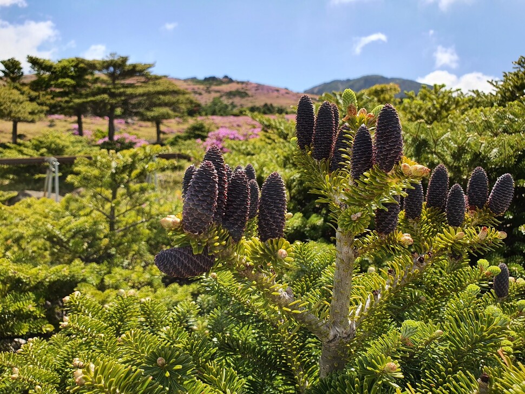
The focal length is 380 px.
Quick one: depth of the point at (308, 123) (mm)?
About 359mm from the camera.
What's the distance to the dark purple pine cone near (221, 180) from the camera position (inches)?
The depth is 11in.
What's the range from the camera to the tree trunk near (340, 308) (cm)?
Roughly 35cm.
